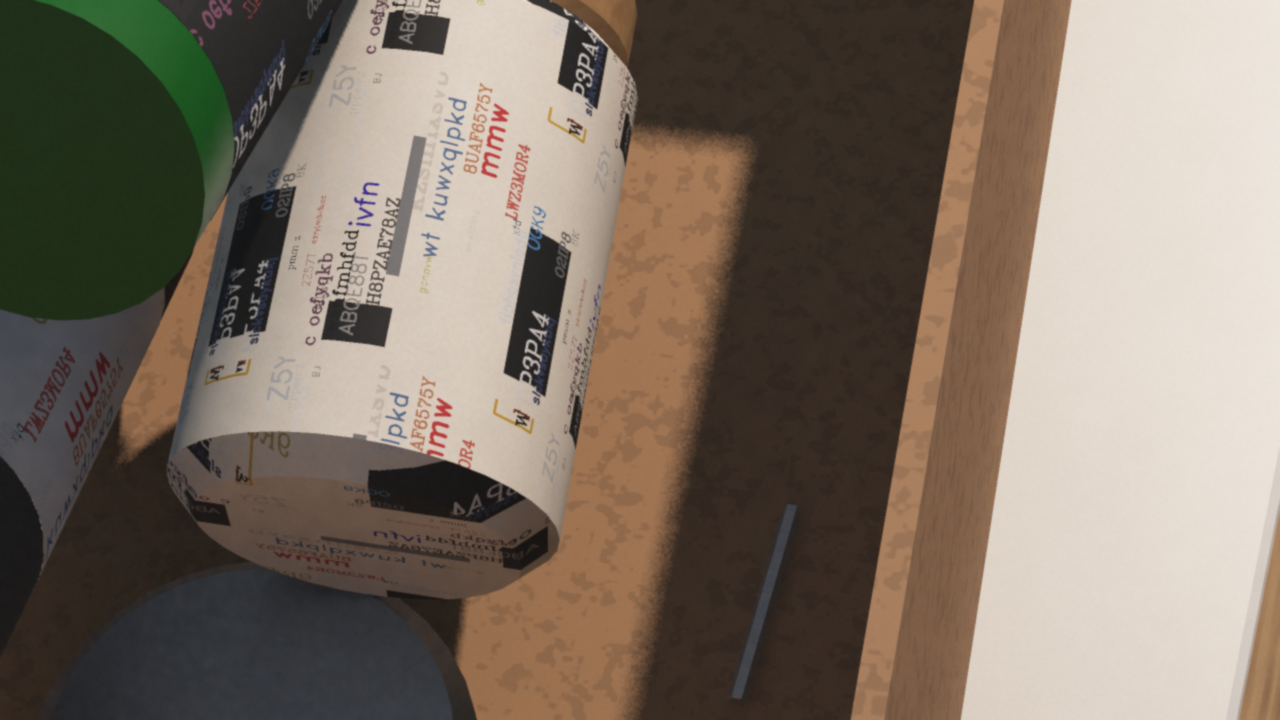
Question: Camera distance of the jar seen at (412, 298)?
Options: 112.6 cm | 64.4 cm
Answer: 64.4 cm

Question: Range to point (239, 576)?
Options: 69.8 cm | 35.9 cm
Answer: 69.8 cm

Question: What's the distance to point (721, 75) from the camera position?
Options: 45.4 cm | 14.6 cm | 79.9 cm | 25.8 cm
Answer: 79.9 cm

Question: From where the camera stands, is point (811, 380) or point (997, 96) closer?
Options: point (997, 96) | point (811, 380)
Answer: point (997, 96)

